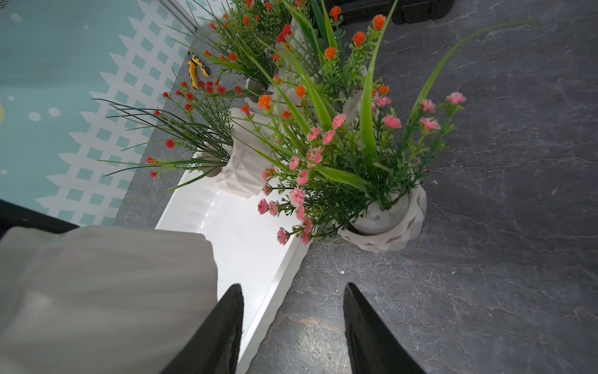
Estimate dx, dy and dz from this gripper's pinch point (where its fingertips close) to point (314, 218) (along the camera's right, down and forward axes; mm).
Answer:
(13, -28, 48)

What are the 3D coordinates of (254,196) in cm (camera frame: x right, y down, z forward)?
(-6.8, 2.3, 35.6)

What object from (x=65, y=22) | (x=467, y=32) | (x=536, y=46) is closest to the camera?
(x=536, y=46)

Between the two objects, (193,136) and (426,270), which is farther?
(193,136)

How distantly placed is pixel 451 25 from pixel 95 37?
854 mm

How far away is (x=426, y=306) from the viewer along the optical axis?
0.669 feet

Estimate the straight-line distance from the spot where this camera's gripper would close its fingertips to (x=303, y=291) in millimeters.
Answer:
193

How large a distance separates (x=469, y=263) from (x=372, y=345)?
0.644 feet

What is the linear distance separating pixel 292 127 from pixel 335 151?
3.5cm

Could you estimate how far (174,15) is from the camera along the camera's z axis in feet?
2.40

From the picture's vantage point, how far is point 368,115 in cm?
13.0

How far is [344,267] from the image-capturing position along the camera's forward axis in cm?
25.3

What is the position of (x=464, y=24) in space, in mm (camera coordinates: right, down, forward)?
(214, -184, 262)

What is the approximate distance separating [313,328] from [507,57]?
359 millimetres

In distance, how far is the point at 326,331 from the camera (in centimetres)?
24.2

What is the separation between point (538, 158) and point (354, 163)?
192 millimetres

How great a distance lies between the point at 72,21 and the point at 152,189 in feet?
1.53

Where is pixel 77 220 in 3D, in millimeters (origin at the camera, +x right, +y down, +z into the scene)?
(-640, 107, 617)

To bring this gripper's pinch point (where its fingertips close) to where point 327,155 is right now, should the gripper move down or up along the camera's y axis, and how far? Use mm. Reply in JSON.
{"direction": "up", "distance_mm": 67}

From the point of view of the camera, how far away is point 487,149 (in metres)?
0.21

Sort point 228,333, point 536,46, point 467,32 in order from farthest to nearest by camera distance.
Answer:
point 467,32
point 536,46
point 228,333

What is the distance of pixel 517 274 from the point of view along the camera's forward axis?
179 millimetres

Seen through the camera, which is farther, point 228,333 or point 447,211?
point 447,211

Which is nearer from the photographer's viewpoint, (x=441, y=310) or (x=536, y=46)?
(x=441, y=310)

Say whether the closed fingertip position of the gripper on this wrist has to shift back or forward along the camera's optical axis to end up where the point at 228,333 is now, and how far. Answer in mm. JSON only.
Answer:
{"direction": "back", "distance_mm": 19}

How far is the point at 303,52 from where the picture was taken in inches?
7.69

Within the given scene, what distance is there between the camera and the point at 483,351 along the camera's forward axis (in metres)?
0.18
